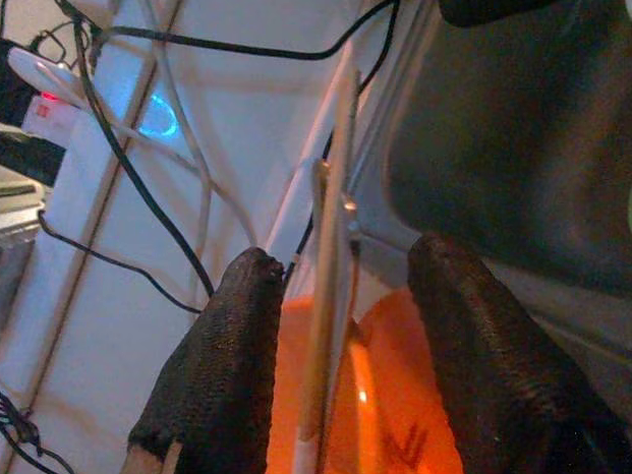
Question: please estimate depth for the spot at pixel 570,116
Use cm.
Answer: 34.5 cm

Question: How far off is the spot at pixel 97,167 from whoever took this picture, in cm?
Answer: 35.8 cm

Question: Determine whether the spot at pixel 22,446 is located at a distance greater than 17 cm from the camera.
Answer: Yes

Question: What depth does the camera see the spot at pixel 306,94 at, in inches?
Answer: 16.1 in

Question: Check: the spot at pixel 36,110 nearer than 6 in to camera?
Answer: No

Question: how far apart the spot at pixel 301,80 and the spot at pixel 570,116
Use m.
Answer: 0.242 m

